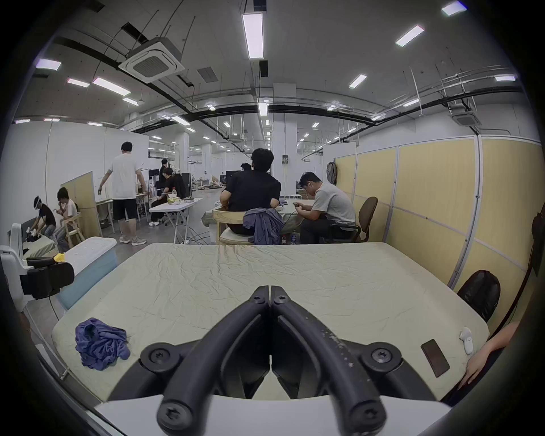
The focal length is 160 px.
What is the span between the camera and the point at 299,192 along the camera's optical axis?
6.585 m

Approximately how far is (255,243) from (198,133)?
25.466 feet

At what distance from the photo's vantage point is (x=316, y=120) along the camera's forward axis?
6333 mm

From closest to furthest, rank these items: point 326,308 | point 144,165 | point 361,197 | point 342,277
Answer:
point 326,308
point 342,277
point 361,197
point 144,165

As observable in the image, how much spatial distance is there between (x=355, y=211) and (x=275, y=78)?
20.845ft

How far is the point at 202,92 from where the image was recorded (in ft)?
17.070

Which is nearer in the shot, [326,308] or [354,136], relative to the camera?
[326,308]

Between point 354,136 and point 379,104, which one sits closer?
point 379,104

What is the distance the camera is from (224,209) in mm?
1356

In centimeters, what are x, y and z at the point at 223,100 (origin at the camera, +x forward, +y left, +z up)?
(507.2, 195.4, 465.1)

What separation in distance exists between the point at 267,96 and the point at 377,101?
5.353m

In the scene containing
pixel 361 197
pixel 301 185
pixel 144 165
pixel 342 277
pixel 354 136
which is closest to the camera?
pixel 342 277

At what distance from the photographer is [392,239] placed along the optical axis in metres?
1.383

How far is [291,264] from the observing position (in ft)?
2.934

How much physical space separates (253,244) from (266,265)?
47.4cm

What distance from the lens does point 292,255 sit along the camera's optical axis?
998 millimetres

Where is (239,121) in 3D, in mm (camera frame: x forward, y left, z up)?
(6419, 1536, 4452)

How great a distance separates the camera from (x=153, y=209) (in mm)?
1389

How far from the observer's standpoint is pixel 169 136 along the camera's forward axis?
229.73 inches

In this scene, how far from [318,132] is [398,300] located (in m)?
7.867

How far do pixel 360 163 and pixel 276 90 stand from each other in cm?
573.7

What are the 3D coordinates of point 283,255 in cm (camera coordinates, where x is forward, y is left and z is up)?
(100.6, -7.2, -23.4)

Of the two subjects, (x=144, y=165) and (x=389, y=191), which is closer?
(x=389, y=191)
